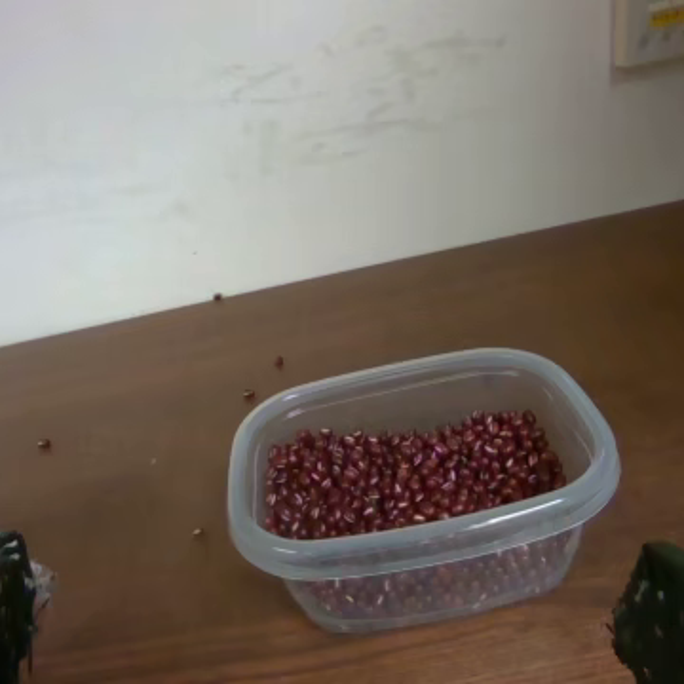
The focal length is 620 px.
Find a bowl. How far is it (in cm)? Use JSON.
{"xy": [466, 563], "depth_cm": 24.3}
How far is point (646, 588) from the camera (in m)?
0.091
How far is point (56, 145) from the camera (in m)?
0.548
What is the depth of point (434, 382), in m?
0.317
